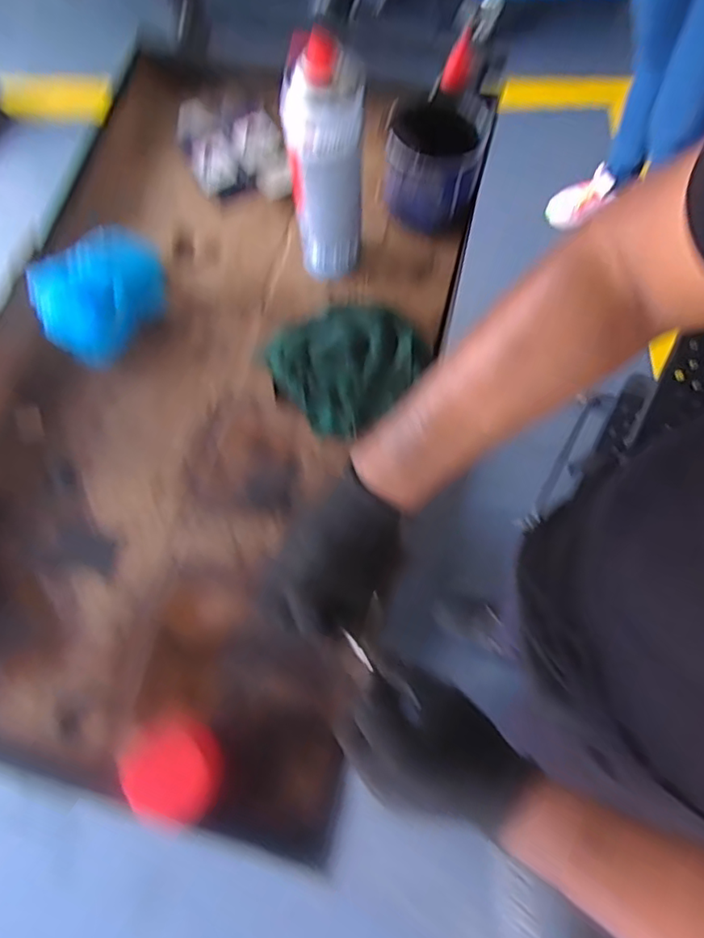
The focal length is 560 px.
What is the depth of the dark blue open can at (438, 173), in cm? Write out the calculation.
Edges: (438, 93), (438, 234)
Actual size ≈ 14.9 cm
Apparent size = 234 - 93 = 141 px
Distance from the camera = focal length × actual size / apparent size = 560 × 14.9 / 141 = 59.2 cm
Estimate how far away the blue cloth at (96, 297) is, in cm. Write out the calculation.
Edges: (41, 329), (162, 261)
Actual size ≈ 14.5 cm
Apparent size = √((162 - 41)² + (329 - 261)²) = 139 px
Distance from the camera = focal length × actual size / apparent size = 560 × 14.5 / 139 = 58.4 cm
